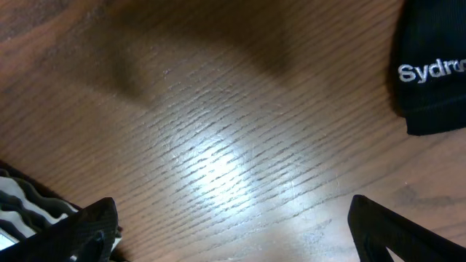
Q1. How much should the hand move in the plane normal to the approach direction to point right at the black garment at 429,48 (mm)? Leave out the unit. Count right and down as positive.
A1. +99, -60

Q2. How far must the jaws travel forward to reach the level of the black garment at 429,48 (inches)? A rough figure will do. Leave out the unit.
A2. 2

